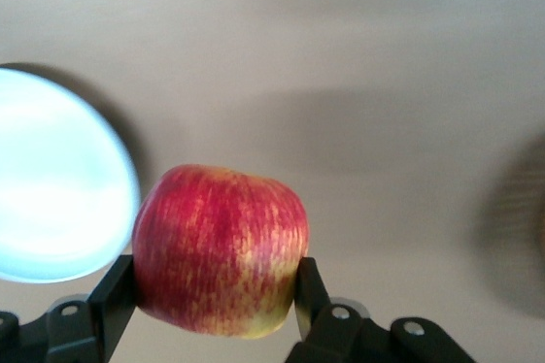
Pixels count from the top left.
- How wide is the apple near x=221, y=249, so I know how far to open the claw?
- Roughly 61mm
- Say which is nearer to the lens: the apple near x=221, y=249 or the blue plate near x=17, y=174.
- The apple
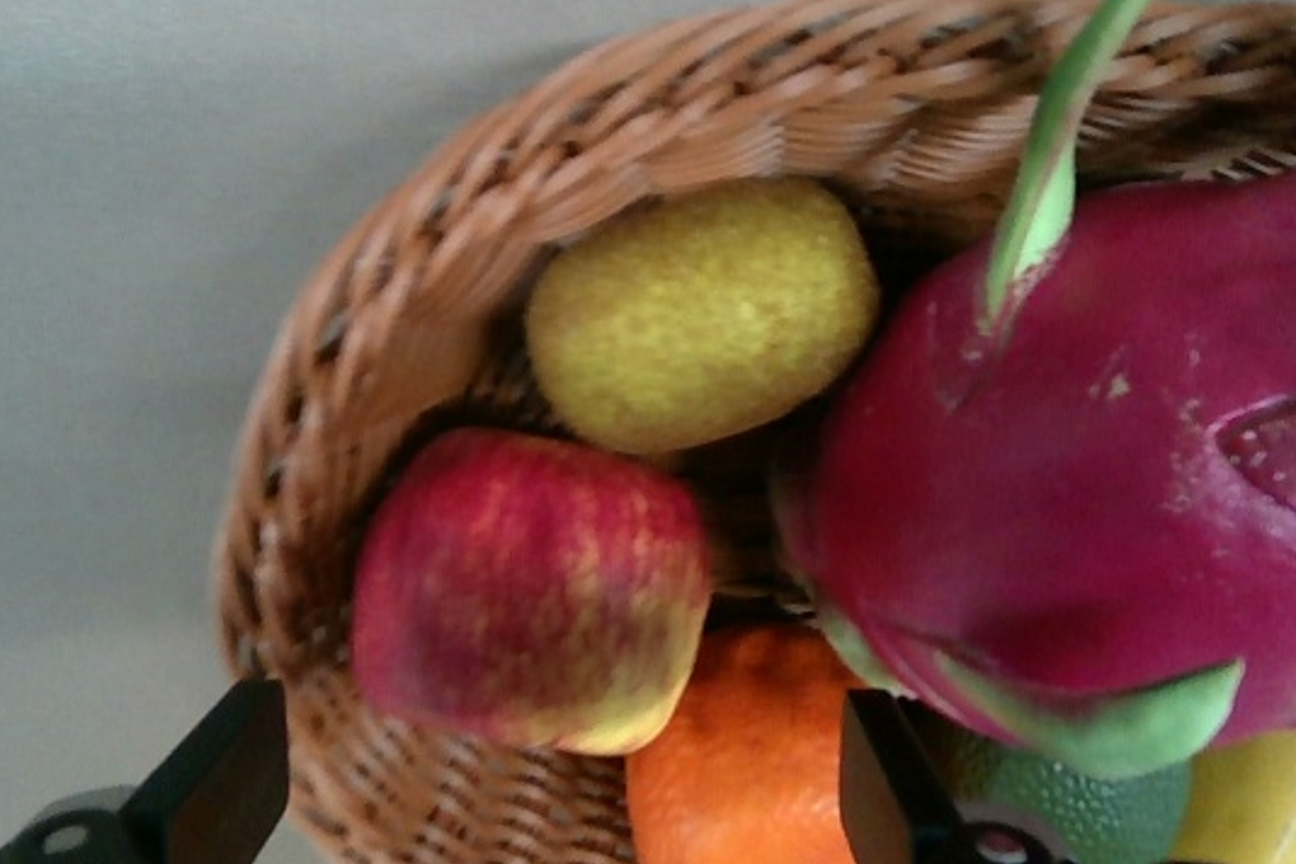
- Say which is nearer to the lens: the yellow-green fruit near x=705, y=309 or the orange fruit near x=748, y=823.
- The yellow-green fruit
